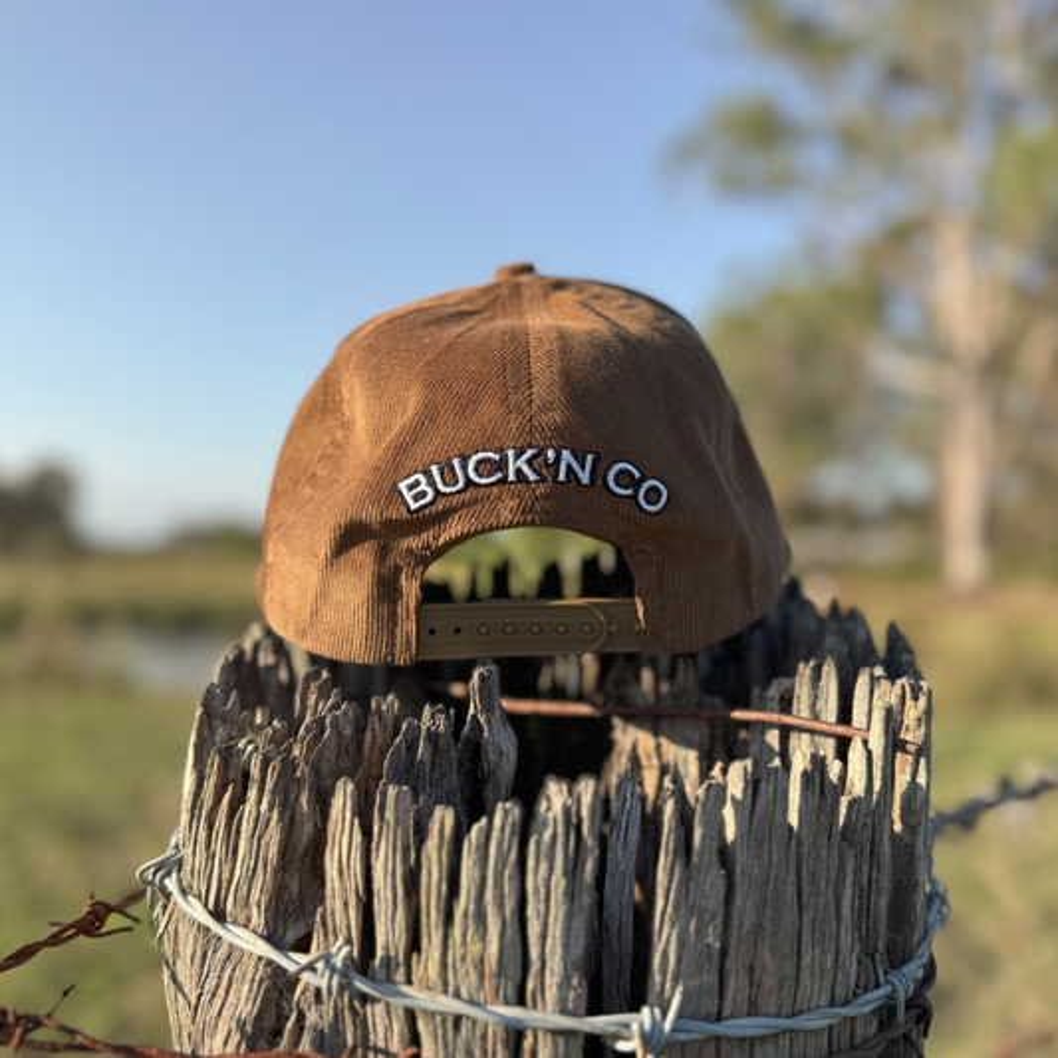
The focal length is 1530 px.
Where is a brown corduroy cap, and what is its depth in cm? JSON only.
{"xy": [515, 463], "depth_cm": 52.3}
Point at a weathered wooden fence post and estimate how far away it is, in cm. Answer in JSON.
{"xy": [562, 876], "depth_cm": 43.2}
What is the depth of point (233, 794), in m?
0.47
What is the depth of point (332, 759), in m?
0.48
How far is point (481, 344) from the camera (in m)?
0.56
